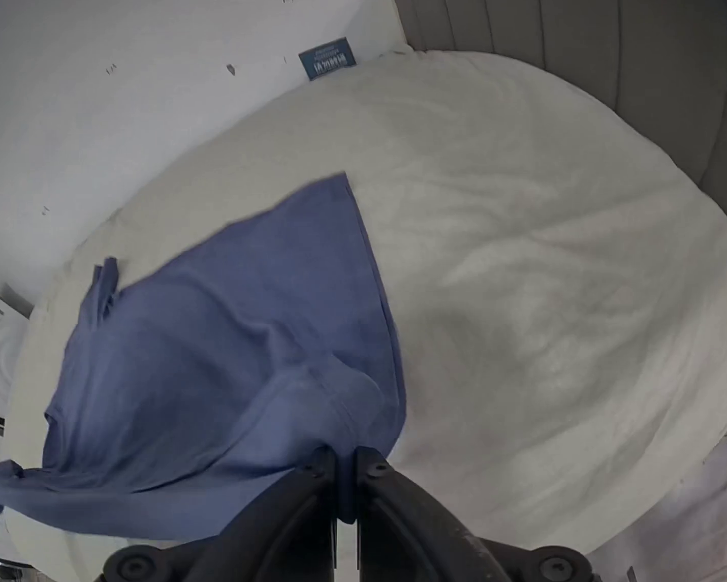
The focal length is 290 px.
- Tell me how far into the scene pixel (525, 270) sits, measured from the camera. Measure in inches. Answer in a sentence.
- The camera is separated from pixel (525, 270) by 8.6 inches.
- I need to know which of pixel (440, 429) and pixel (232, 387) is farther from the camera. Answer in a sentence.
- Looking at pixel (440, 429) and pixel (232, 387), the one further back is pixel (232, 387).
- Given pixel (491, 448) and pixel (386, 177), return the one closer to the camera. Answer in a sentence.
- For pixel (491, 448) versus pixel (386, 177), closer to the camera is pixel (491, 448).
- the depth at pixel (563, 480), in inches? Answer in a sentence.
- The camera is separated from pixel (563, 480) by 5.1 inches.
- What's the spatial distance between pixel (525, 270) and pixel (563, 480), in inches? Answer in a sentence.
- The distance of pixel (525, 270) from pixel (563, 480) is about 6.4 inches.
- From this vantage point, how far off is pixel (111, 355), in inches? Answer in a sentence.
- From the viewpoint of this photo, pixel (111, 355) is 12.5 inches away.
- Estimate the distance that separates pixel (111, 355) and pixel (440, 429). Measure in inches. Answer in a sentence.
- Pixel (111, 355) and pixel (440, 429) are 17.9 inches apart.
